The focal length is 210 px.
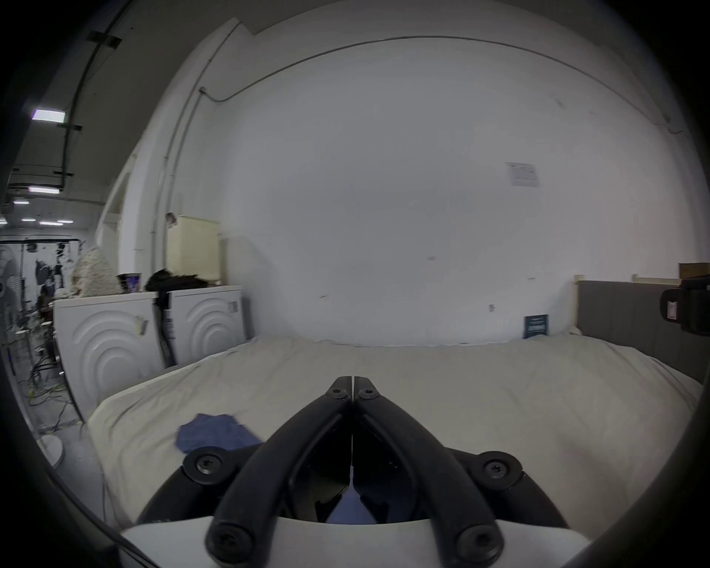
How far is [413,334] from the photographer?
113.2 cm

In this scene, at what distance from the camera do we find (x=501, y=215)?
3.185ft

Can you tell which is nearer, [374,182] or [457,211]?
[457,211]

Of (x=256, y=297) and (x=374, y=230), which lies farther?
(x=256, y=297)

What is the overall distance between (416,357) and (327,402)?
873 mm

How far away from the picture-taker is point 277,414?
0.470 meters

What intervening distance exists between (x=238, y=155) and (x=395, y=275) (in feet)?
5.573

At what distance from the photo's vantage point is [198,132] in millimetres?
1466

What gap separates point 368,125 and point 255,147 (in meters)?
0.961

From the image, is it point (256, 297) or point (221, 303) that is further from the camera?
point (256, 297)

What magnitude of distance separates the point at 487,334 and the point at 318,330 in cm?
101.7

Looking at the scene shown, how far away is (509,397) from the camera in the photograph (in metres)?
0.439

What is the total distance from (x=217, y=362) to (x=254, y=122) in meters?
1.944

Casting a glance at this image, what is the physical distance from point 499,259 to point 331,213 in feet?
3.334

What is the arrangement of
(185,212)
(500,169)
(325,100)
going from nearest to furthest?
(500,169)
(325,100)
(185,212)

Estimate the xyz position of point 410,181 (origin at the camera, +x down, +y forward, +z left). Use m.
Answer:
(-0.603, 1.099, -0.319)

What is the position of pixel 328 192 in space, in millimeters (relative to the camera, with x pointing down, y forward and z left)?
(-584, 1235, 166)

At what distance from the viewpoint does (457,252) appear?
3.461 feet

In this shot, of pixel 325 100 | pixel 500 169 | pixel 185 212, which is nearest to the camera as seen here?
pixel 500 169

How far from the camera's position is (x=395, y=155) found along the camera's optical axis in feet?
3.641

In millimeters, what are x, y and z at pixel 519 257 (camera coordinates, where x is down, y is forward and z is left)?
(-158, 954, -928)

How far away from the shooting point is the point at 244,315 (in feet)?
4.883

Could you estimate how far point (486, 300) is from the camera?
1018 millimetres
